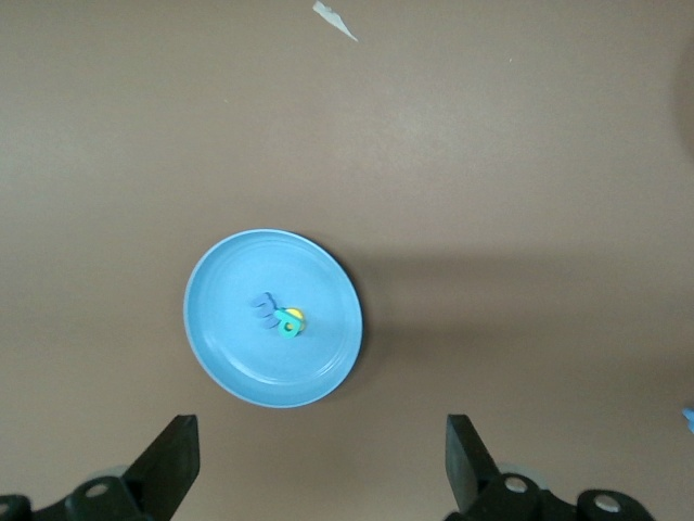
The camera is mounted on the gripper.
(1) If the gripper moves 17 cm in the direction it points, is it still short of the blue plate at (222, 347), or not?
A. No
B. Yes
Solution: B
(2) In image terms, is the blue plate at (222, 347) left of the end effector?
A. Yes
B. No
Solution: A
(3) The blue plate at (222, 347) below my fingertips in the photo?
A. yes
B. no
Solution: B
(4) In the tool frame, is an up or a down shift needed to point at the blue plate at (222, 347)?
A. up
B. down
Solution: B
